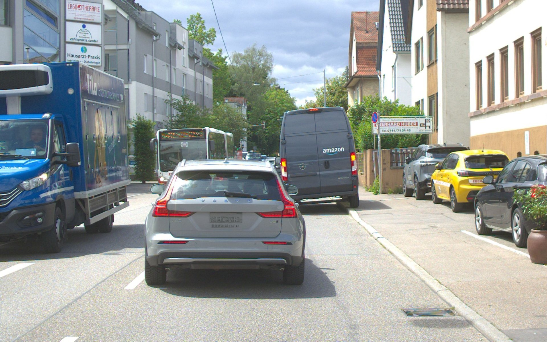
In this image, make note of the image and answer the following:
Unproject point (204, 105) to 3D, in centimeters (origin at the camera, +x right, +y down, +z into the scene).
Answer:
(-554, -507, 7995)

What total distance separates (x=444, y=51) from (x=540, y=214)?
28.9 m

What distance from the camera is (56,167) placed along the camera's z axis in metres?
15.4

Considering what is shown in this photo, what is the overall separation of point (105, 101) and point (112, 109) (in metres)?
0.77

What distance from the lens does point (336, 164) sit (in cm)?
2558

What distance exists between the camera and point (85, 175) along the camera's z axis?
56.2 feet

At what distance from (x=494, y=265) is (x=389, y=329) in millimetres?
4912

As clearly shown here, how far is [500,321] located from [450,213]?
14.9 m

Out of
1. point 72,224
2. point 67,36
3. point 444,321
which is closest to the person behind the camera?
point 444,321

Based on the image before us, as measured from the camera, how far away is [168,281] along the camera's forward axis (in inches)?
436

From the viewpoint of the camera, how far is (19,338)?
27.2ft

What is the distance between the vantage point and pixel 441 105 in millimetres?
43161

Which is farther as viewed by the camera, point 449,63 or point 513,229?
point 449,63

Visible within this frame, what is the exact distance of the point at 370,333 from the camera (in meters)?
8.48

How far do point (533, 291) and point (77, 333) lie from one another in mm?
5133

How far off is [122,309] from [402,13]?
160 feet

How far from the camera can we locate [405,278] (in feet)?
40.9

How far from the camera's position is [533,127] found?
2601 centimetres

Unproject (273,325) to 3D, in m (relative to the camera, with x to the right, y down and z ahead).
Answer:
(0.02, 1.43, 8.93)

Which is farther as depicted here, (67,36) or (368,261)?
(67,36)

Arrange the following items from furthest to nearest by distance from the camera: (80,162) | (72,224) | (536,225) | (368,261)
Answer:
(80,162) → (72,224) → (368,261) → (536,225)

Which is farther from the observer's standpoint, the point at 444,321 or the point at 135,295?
the point at 135,295

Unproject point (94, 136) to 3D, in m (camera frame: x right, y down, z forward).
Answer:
(-3.13, -0.54, 17.22)
